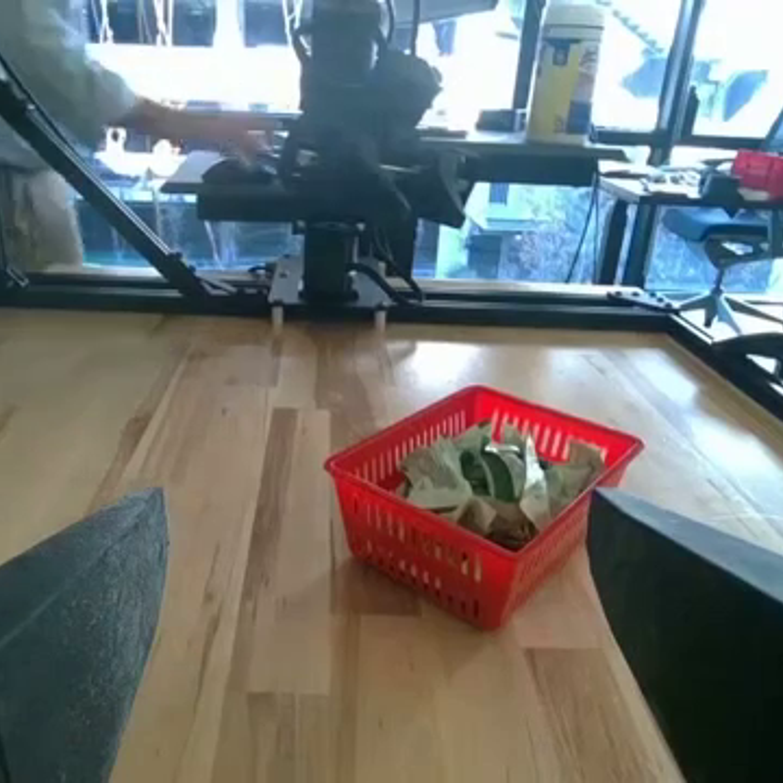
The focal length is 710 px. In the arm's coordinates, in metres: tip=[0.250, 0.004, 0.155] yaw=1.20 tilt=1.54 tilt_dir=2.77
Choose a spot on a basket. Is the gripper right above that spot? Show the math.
Basket: pixel (475, 577)
Going straight down, the gripper lands: below the image
Gap right in the image ≈ 0.060 m
Gap up in the image ≈ 0.167 m
Image right, in the arm's axes = (cos(yaw), sin(yaw)) = (cos(1.20), sin(1.20)) = (0.362, 0.932)
Image up, in the arm's axes = (-sin(yaw), cos(yaw)) = (-0.932, 0.362)
Move = gap right * image right + gap up * image up = 0.060 * (0.362, 0.932) + 0.167 * (-0.932, 0.362) = (-0.134, 0.116) m
Target = tip + move = (0.250, 0.004) + (-0.134, 0.116) = (0.116, 0.120) m
Distance to move = sqrt((-0.134)^2 + 0.116^2) = 0.177 m
Lined up (within 0.02 m)? 0.177 >= 0.02, so no
